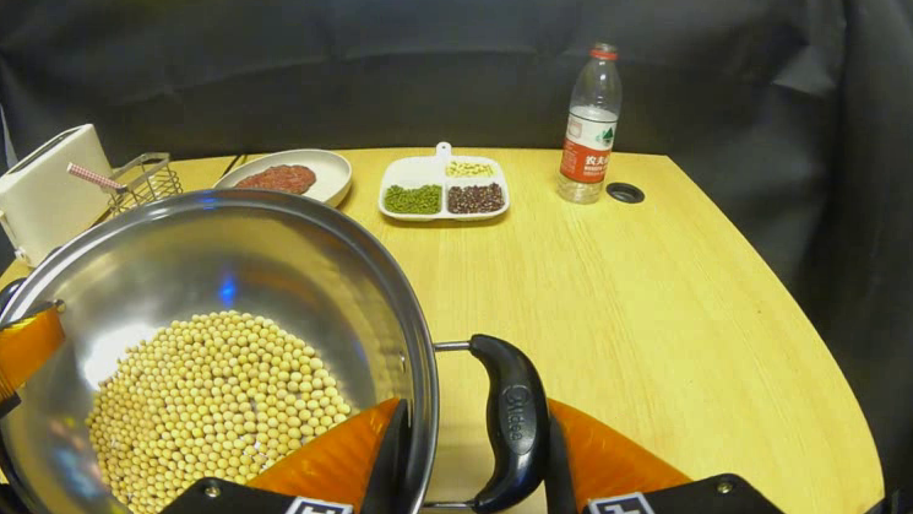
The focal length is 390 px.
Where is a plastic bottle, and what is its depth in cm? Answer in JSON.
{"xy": [597, 92], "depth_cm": 41.2}
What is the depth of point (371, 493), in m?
0.077
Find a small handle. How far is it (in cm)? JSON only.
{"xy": [515, 401], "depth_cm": 12.1}
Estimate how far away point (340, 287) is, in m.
0.197
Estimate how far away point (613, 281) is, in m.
0.380
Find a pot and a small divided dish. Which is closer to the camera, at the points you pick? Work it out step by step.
Pot: at (254, 252), depth ~ 22.0 cm
Small divided dish: at (417, 172), depth ~ 53.2 cm
Compare the depths: 22.0 < 53.2
Answer: pot
